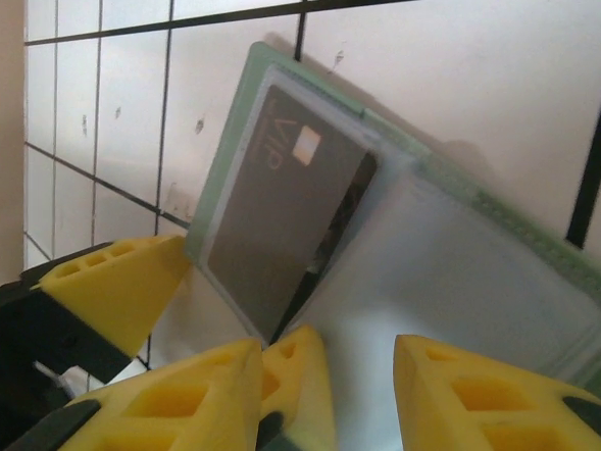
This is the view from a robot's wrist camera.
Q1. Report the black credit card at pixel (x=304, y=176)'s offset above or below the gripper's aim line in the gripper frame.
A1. Up 2.2 cm

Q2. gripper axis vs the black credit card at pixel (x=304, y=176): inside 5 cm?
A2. Yes

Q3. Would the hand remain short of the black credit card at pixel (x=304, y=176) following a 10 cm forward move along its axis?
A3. No

